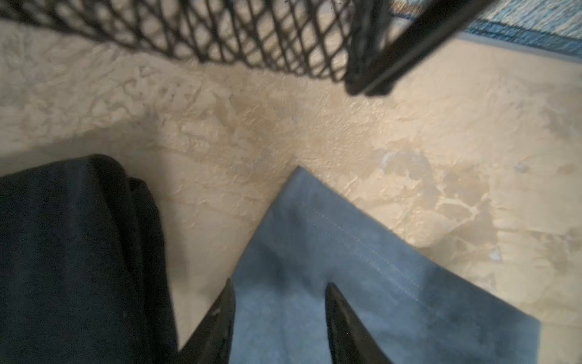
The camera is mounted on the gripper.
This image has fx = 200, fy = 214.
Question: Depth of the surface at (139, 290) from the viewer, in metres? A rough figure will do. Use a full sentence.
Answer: From the viewpoint of this photo, the surface at (139, 290) is 0.09 metres away.

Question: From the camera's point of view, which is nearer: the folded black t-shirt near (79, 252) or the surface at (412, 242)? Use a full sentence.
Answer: In the comparison between the folded black t-shirt near (79, 252) and the surface at (412, 242), the closer to the camera is the folded black t-shirt near (79, 252).

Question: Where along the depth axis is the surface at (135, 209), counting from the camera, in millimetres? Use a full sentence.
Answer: Relative to the camera, the surface at (135, 209) sits at a depth of 100 millimetres.

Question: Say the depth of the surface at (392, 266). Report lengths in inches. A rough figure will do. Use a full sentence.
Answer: The distance from the camera to the surface at (392, 266) is 5 inches.

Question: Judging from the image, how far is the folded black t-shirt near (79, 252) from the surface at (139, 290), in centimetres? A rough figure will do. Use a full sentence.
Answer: A string stretched from the folded black t-shirt near (79, 252) to the surface at (139, 290) would measure 3 centimetres.

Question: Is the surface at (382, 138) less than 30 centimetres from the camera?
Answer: Yes.

